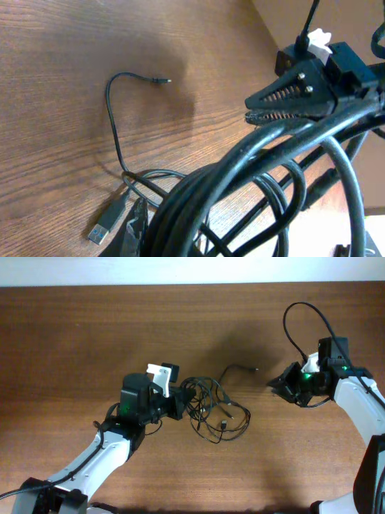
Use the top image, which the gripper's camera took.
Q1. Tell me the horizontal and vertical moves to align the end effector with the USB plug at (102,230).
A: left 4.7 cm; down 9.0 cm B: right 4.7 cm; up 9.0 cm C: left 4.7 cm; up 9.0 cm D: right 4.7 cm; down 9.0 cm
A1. A: left 4.7 cm; down 9.0 cm

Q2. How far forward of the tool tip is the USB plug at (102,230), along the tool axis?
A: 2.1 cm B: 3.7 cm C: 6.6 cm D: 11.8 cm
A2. C: 6.6 cm

